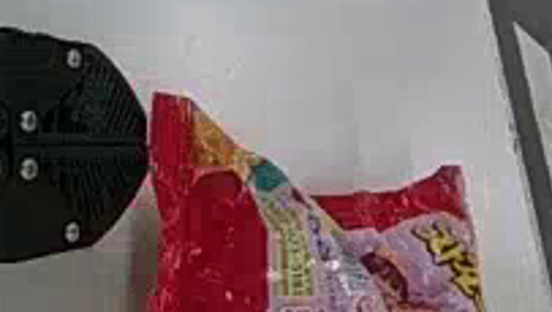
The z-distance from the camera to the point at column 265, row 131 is 12.7 in.
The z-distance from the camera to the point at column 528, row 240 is 21.0 in.
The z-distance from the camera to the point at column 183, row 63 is 11.6 in.
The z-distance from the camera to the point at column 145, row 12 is 11.3 in.
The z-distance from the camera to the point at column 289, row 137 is 13.2 in.
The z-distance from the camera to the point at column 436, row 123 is 18.4 in.
